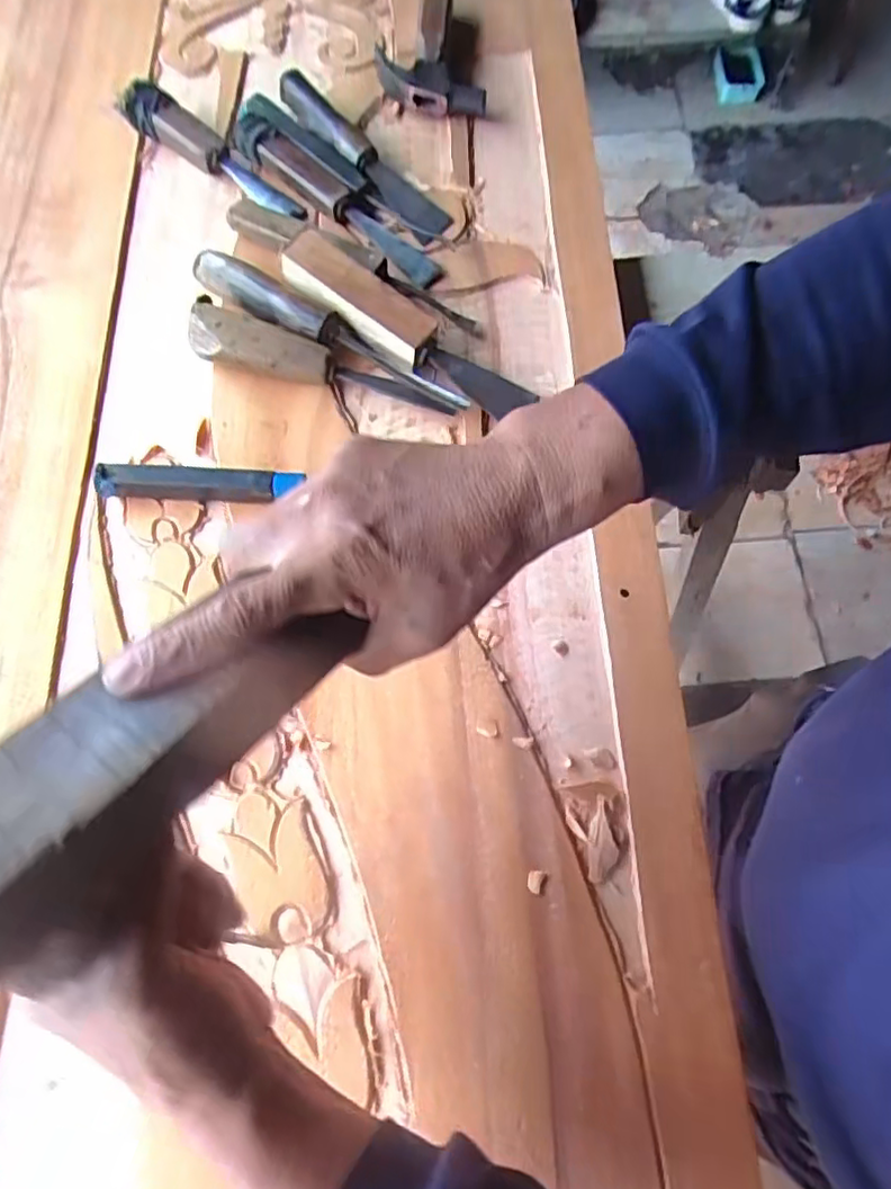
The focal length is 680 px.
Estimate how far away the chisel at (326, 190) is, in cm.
56.2
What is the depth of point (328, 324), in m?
0.50
